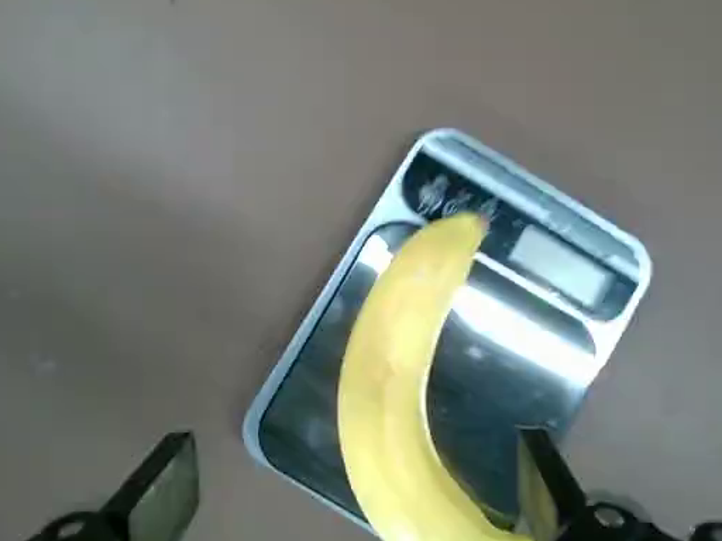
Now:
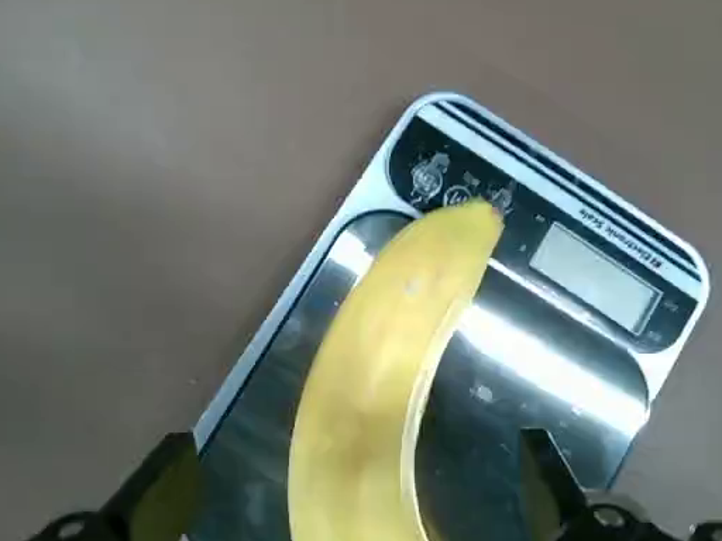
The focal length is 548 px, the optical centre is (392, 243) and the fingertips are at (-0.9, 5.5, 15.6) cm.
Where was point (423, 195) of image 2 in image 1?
[428, 207]
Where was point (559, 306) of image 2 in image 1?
[530, 289]
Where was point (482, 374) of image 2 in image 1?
[473, 338]
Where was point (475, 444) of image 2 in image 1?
[469, 390]
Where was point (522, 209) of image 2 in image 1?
[505, 215]
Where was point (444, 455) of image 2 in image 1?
[448, 396]
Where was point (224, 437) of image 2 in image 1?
[290, 385]
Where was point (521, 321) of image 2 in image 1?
[501, 301]
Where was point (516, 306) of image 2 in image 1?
[498, 289]
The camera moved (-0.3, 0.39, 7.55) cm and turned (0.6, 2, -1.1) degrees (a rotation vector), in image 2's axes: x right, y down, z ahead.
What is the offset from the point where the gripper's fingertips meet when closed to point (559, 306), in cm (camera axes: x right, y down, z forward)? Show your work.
In image 1: (530, 289)
Lens distortion: small
Without the rotation = (530, 289) rotated by (-0.6, -2, 1.1) degrees = (509, 297)
Shift in x = 509 - 559 = -50 px
Pixels from centre = 509 - 392 = 117 px
Depth = (focal length * move right - pixels from centre * move ahead) / shift = (548 * (-0.3) - 117 * 7.55) / (-50) = (-164.4 - 883.35) / (-50) = -1047.75 / (-50) = 21.0 cm
Right of the camera = (x - centre x) * depth / focal length = (559 - 392) * 21.0 / 548 = 6.4 cm
Down from the camera = (y - centre y) * depth / focal length = (306 - 243) * 21.0 / 548 = 2.4 cm
Offset = (right, down, depth) - fingertips = (6.4, 2.4, 21.0) - (-0.9, 5.5, 15.6) = (7.3, -3.1, 5.4) cm
Between the fingers? no
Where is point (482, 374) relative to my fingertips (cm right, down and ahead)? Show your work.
In image 1: (473, 338)
Lens distortion: small
Without the rotation = (473, 338) rotated by (-0.6, -2, 1.1) degrees = (452, 345)
Shift in x = 452 - 482 = -30 px
Pixels from centre = 452 - 392 = 60 px
Depth = (focal length * move right - pixels from centre * move ahead) / shift = (548 * (-0.3) - 60 * 7.55) / (-30) = (-164.4 - 453) / (-30) = -617.4 / (-30) = 20.6 cm
Right of the camera = (x - centre x) * depth / focal length = (482 - 392) * 20.6 / 548 = 3.4 cm
Down from the camera = (y - centre y) * depth / focal length = (374 - 243) * 20.6 / 548 = 4.9 cm
Offset = (right, down, depth) - fingertips = (3.4, 4.9, 20.6) - (-0.9, 5.5, 15.6) = (4.3, -0.6, 5.0) cm
Between the fingers? no
